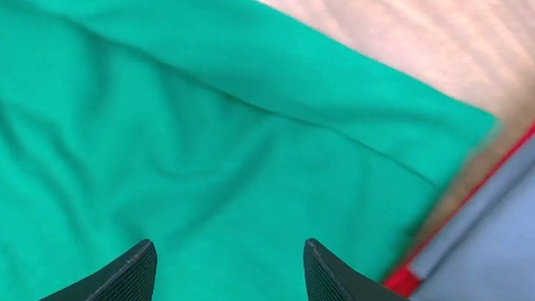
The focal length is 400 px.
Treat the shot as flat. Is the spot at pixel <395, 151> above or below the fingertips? Above
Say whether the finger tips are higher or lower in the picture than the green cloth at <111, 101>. Lower
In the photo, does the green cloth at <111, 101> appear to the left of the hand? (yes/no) Yes
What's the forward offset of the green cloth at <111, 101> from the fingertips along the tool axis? Approx. 103 millimetres
